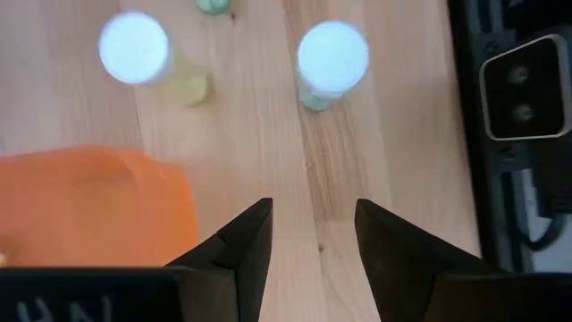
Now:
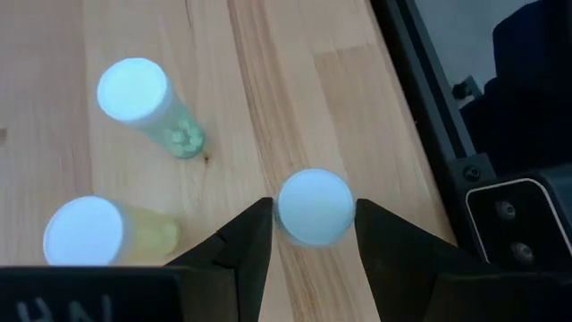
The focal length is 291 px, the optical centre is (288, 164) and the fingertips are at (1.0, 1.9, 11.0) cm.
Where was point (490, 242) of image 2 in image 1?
[496, 106]
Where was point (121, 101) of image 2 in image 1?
out of view
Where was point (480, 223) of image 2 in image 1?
[490, 89]
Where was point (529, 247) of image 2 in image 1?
[530, 108]
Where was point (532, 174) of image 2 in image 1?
[557, 29]
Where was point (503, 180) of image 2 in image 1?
[523, 42]
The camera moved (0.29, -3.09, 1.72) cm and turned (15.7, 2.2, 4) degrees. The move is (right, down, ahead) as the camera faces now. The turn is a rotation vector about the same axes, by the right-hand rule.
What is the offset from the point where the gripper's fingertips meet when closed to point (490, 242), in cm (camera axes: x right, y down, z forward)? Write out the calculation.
Same point in image 1: (496, 106)
Lens distortion: small
With the camera's turn undone = (496, 106) rotated by (-15.7, -2.2, -4) degrees = (474, 174)
Parallax in y = 174 - 242 = -68 px
Pixels from centre = 174 - 164 = 10 px
Depth = (focal length * move down - pixels from centre * move ahead) / parallax = (291 * (-3.09) - 10 * 1.72) / (-68) = (-899.19 - 17.2) / (-68) = -916.39 / (-68) = 13.5 cm
Right of the camera ~ 9.5 cm
Down from the camera ~ 3.7 cm
Offset = (right, down, depth) - fingertips = (9.5, 3.7, 13.5) - (1.0, 1.9, 11.0) = (8.5, 1.8, 2.5) cm
Between the fingers? no
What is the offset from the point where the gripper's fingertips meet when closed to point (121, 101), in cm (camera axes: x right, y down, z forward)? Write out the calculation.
Same point in image 1: out of view, so can't triangulate
Depth ~ 11.0 cm
Right of the camera = (x - centre x) * depth / focal length = (121 - 288) * 11.0 / 291 = -6.3 cm
Down from the camera = (y - centre y) * depth / focal length = (101 - 164) * 11.0 / 291 = -2.4 cm
Offset = (right, down, depth) - fingertips = (-6.3, -2.4, 11.0) - (1.0, 1.9, 11.0) = (-7.3, -4.3, 0.0) cm
Between the fingers? no
